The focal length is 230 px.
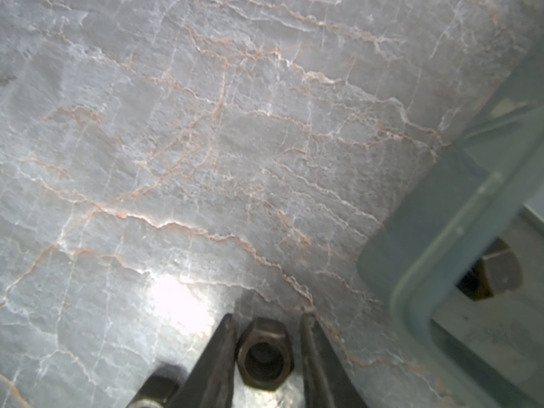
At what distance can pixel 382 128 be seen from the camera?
9.9 cm

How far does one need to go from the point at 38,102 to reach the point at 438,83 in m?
0.177

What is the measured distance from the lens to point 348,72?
3.93 inches

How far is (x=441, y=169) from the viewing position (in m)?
0.097

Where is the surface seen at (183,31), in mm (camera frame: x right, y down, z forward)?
(-40, -72, 100)

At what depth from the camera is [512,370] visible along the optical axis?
0.091m

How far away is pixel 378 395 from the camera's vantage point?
0.096 m

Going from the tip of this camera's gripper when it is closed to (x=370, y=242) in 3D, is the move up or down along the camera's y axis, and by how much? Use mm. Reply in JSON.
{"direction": "up", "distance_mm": 34}

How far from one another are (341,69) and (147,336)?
136mm

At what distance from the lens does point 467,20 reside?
9.9 centimetres

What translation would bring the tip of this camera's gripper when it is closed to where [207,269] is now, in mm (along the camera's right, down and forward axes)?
(-25, -22, 2)

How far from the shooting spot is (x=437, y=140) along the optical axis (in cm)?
9.9

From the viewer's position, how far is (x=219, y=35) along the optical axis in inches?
3.95

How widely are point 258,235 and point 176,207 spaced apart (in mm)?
38

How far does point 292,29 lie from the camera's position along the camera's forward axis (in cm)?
10.0

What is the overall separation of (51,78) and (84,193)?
0.171ft

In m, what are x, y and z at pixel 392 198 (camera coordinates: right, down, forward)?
(0.050, -0.002, 0.098)

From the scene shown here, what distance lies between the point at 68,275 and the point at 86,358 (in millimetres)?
34

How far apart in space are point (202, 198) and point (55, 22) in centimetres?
10.2

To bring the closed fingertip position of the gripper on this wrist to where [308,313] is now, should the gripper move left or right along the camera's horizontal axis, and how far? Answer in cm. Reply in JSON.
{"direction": "right", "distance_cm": 1.8}

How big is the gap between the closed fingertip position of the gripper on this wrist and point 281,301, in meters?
0.012

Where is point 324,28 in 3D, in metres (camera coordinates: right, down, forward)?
(0.023, -0.072, 0.100)
